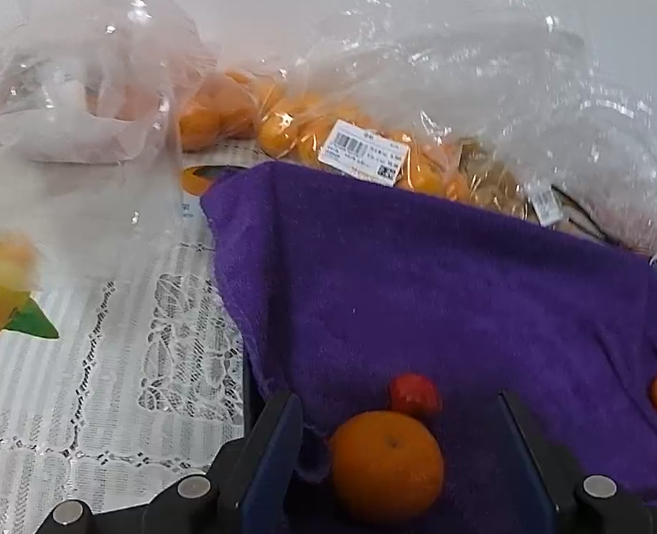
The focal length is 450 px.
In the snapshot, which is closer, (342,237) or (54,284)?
(54,284)

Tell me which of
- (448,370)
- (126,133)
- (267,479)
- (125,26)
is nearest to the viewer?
(267,479)

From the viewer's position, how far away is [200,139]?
293mm

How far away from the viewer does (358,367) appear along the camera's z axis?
0.644 ft

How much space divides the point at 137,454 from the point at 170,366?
42mm

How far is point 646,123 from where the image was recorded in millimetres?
329

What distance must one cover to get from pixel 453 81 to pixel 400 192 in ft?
0.52

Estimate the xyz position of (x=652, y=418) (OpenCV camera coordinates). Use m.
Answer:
(0.200, 0.095, 0.213)

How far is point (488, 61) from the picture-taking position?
0.35 metres

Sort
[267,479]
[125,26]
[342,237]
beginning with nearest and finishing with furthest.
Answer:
1. [267,479]
2. [125,26]
3. [342,237]

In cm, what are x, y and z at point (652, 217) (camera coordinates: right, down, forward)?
(34.4, -5.8, 38.6)

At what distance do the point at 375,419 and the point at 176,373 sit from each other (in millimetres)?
84

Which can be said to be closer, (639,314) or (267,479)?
(267,479)

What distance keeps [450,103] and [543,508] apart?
1.124ft

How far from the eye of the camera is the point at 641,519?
55mm

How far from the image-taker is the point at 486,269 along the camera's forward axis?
283 mm

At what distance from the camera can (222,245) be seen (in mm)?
196

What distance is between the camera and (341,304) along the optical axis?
0.732 ft

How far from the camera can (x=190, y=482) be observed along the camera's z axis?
0.08 meters

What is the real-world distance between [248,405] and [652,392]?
25.4cm

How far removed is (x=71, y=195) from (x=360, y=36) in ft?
0.83

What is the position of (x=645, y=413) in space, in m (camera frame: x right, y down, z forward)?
(0.194, 0.091, 0.215)

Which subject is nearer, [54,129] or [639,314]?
[54,129]
